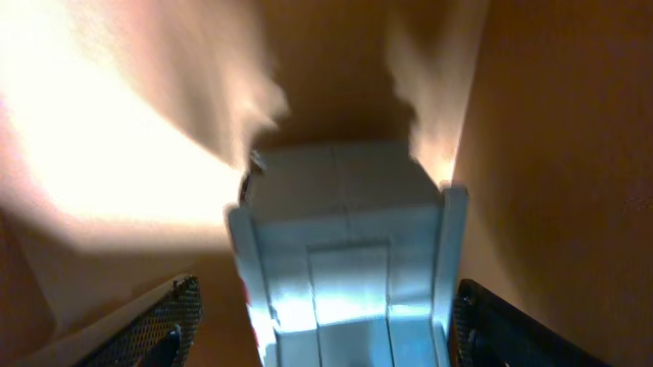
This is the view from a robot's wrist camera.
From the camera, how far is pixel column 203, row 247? approximately 143 mm
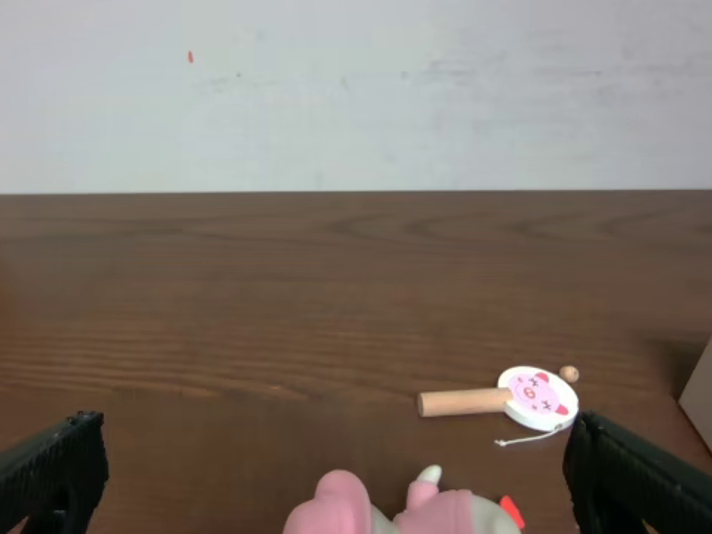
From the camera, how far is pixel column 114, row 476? approximately 270 mm
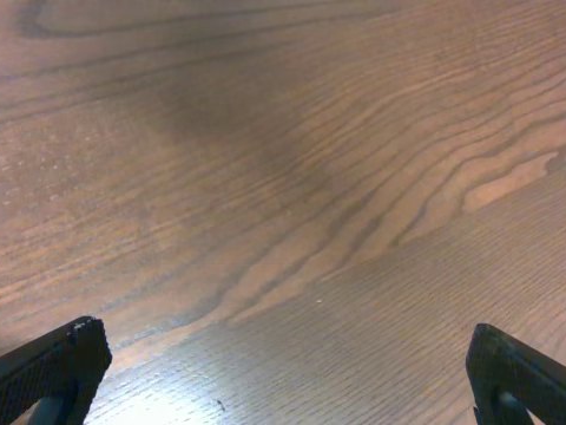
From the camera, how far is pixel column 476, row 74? approximately 357 mm
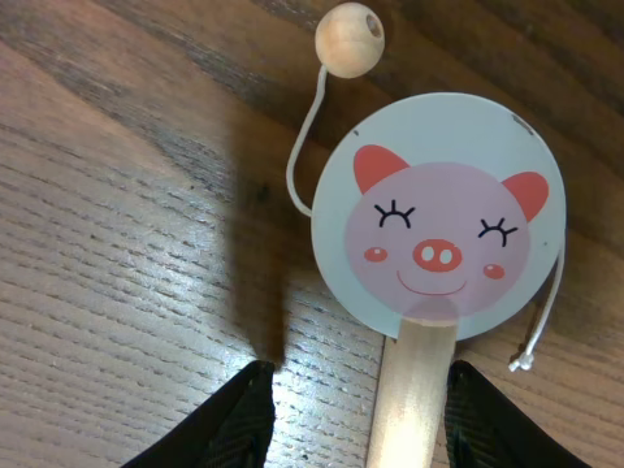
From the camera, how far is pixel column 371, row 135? approximately 76 mm
